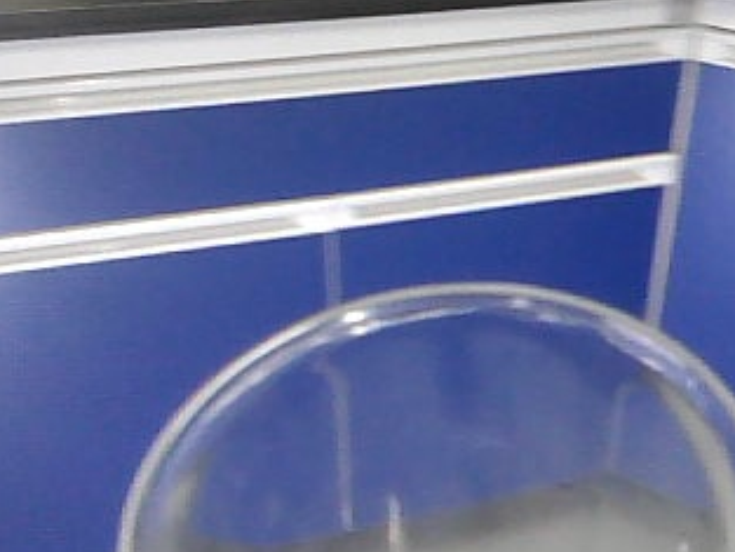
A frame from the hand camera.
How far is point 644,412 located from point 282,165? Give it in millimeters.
1039

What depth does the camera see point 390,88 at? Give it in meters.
1.134

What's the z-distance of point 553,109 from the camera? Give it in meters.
1.193

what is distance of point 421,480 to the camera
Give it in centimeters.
12.9

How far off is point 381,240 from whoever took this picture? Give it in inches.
47.9

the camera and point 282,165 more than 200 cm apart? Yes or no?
No.

